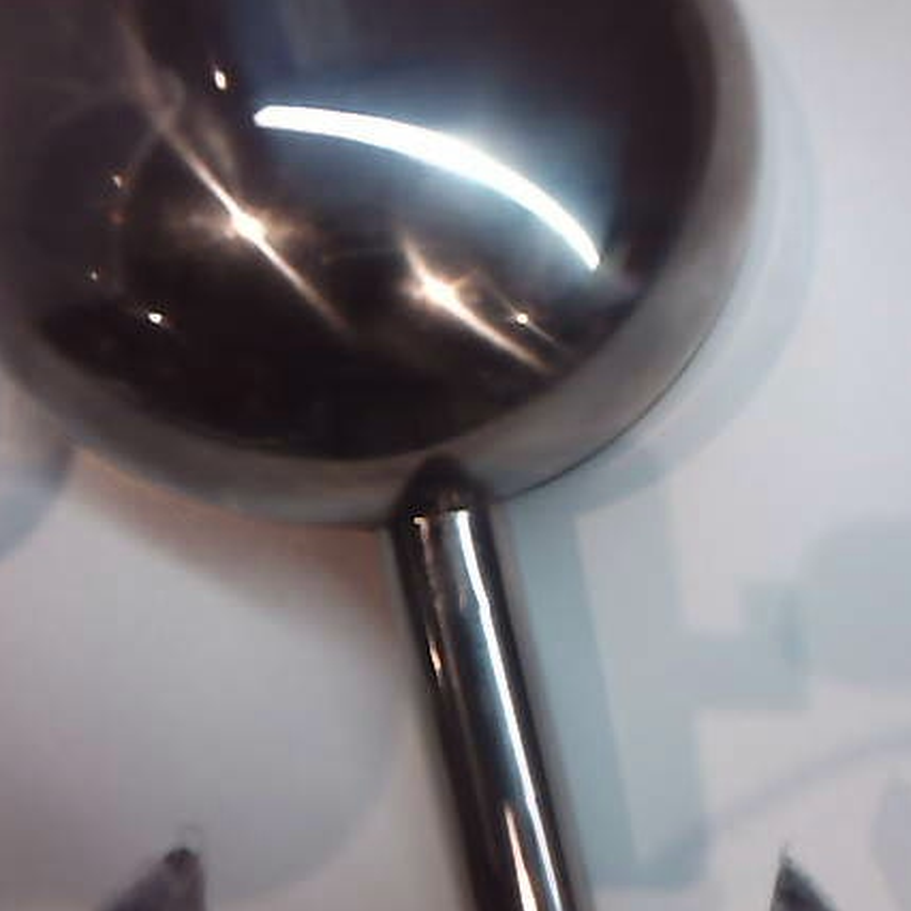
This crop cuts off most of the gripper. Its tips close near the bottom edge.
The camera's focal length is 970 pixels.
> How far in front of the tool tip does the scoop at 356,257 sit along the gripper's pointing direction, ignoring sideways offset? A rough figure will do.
I'd say 5 cm.
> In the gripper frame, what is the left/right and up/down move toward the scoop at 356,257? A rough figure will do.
It's 2 cm to the left and 5 cm up.
